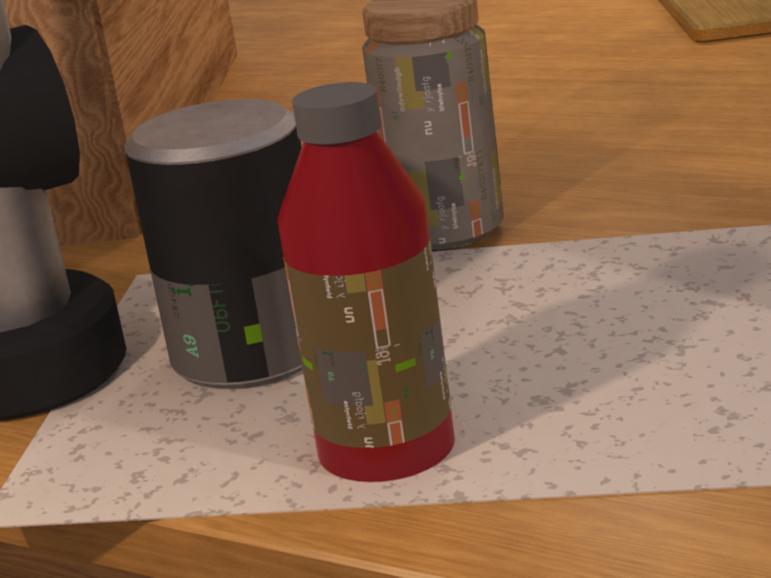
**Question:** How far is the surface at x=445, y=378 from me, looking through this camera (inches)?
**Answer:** Around 21.4 inches

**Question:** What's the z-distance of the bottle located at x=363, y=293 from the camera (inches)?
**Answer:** Around 20.0 inches

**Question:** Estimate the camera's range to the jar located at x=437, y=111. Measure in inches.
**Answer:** Around 27.6 inches

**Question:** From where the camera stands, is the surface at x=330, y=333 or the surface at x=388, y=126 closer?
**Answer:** The surface at x=330, y=333

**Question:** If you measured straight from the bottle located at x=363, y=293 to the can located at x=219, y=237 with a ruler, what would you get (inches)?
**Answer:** Around 4.2 inches

